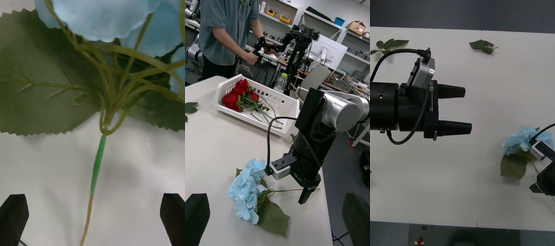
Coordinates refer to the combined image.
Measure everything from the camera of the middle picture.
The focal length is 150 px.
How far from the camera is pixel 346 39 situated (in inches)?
193.04

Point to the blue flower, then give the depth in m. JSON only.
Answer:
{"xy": [249, 188], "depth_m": 0.334}

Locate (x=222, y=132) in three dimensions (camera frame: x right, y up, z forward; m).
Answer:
(-0.205, -0.036, 0.576)

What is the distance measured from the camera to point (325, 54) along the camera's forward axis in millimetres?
2547

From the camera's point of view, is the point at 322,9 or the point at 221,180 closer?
the point at 221,180

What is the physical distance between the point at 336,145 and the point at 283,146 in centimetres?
205.5

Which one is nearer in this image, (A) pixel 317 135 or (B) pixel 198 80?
(A) pixel 317 135

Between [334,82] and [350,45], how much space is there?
310.0cm

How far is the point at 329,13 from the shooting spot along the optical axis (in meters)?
4.716

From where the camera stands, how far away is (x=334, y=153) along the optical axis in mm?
2243

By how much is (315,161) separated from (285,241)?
7.90 inches

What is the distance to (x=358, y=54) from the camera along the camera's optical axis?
493.6 cm

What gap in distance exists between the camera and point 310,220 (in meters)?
0.417

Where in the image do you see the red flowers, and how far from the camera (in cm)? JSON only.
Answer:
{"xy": [238, 94], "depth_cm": 71.6}

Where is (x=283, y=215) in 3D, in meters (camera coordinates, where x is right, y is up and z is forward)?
(0.017, -0.236, 0.383)

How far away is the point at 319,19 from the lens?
15.842ft

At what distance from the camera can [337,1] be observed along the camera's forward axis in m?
4.534

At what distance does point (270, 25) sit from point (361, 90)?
3.864 meters

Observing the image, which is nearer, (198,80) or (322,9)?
(198,80)
